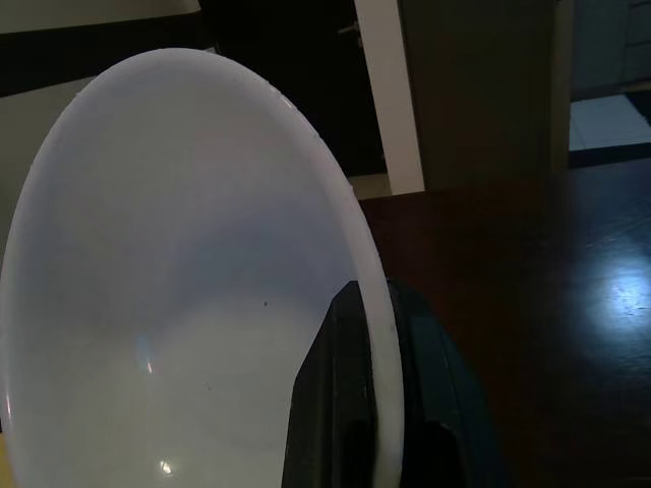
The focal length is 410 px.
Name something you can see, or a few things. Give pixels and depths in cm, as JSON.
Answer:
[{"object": "white plate", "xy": [183, 285], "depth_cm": 14.2}]

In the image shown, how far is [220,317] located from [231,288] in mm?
11

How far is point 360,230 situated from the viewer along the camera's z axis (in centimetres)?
7.1

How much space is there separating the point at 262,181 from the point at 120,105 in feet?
0.145

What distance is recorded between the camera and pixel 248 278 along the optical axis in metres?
0.130

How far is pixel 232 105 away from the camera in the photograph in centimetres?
9.5

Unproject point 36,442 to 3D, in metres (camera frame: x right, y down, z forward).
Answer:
(-0.092, 0.065, 0.128)

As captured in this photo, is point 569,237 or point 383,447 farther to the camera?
point 569,237

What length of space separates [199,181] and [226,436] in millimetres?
81

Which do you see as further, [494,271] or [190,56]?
[494,271]

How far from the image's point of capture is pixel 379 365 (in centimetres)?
6.8

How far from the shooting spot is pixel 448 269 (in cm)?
43.9

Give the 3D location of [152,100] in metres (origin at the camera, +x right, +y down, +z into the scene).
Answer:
(-0.046, -0.036, 0.106)

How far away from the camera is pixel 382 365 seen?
6.8cm

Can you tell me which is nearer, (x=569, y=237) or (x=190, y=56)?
(x=190, y=56)

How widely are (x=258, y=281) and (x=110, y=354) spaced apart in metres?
0.063

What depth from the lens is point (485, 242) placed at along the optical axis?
45.8 cm

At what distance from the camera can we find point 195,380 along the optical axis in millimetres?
137
